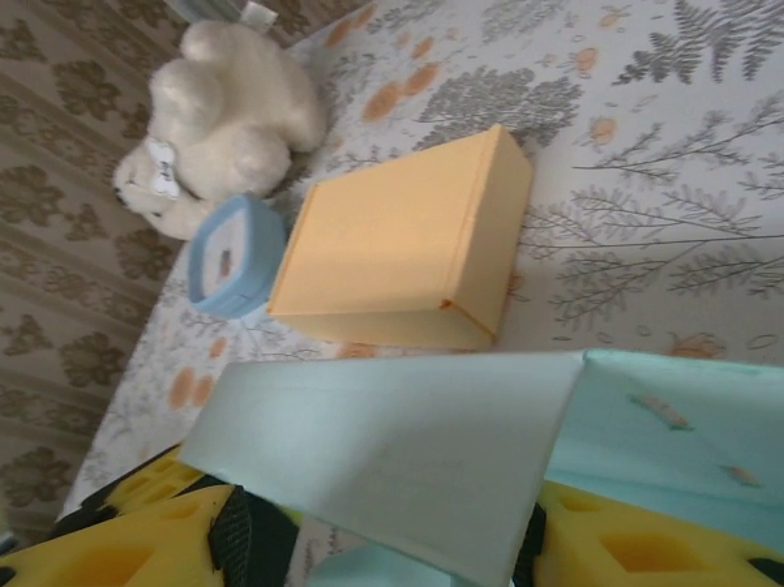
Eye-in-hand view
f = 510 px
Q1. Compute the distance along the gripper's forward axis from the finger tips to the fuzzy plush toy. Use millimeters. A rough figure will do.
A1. 377 mm

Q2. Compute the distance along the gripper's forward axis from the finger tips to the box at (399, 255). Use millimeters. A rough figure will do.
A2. 183 mm

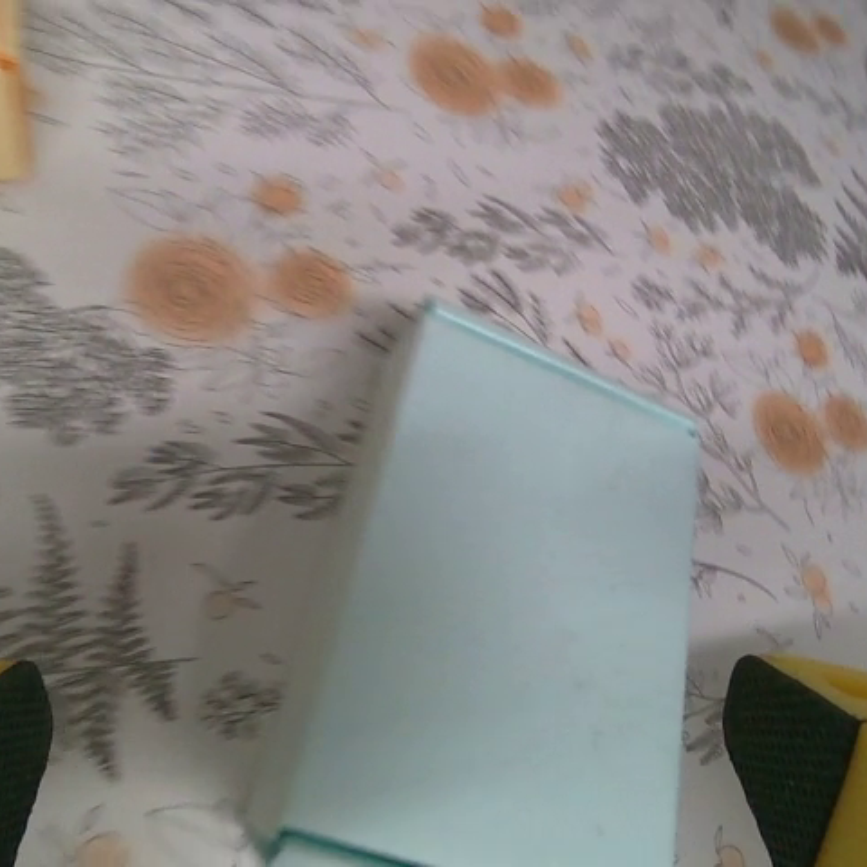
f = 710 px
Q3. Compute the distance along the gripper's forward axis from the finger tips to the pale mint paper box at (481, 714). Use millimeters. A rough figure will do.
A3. 56 mm

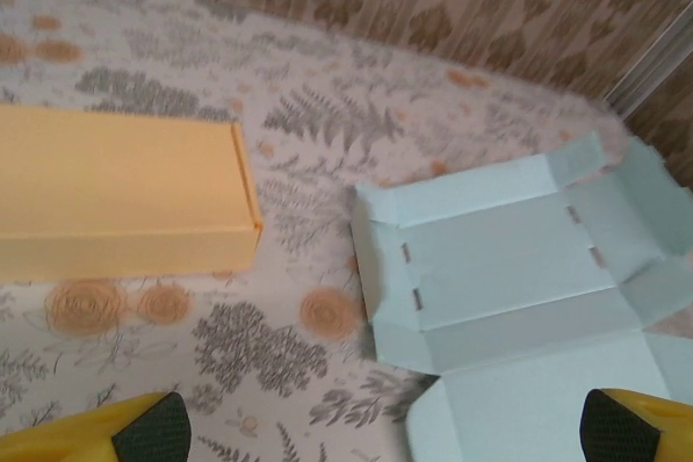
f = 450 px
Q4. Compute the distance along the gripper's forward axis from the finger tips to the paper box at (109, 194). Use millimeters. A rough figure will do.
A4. 177 mm

